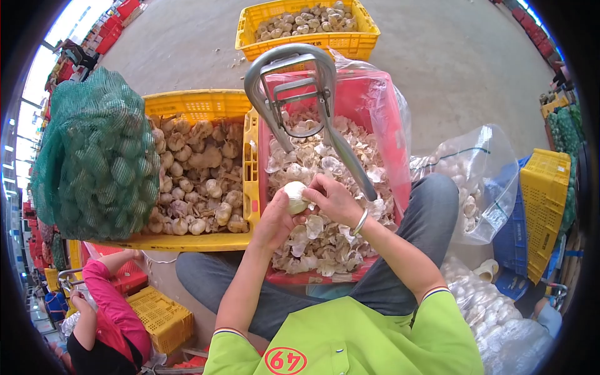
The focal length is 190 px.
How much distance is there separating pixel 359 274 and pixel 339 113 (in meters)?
0.515

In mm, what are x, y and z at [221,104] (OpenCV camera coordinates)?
(-217, -242, 475)

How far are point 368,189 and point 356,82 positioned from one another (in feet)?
1.287

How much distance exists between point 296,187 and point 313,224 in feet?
0.454

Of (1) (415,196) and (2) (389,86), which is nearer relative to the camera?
(1) (415,196)

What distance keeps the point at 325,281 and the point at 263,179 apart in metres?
0.320

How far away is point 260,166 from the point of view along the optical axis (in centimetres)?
50.2

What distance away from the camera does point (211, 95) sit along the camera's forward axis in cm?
42.3

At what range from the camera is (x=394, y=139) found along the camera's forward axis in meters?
0.481

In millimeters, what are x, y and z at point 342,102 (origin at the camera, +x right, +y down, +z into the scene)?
(150, -295, 591)

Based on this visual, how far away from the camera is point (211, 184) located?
1.755 ft

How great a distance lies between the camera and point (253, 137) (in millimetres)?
432

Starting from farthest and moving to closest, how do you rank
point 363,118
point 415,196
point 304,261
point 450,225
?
1. point 363,118
2. point 304,261
3. point 415,196
4. point 450,225

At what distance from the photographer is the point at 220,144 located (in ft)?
1.969

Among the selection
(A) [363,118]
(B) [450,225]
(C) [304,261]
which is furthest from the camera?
(A) [363,118]

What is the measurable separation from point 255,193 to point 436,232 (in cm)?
38.9

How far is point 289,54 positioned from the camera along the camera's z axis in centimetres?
18.1

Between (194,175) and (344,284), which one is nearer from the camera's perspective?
(344,284)

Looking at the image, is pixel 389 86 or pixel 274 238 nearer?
pixel 274 238

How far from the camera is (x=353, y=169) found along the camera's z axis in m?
0.296

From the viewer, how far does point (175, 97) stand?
0.393m

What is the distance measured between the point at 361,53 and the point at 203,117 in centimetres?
70.2

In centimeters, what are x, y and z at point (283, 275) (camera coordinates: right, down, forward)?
(-4.0, 22.6, 47.4)
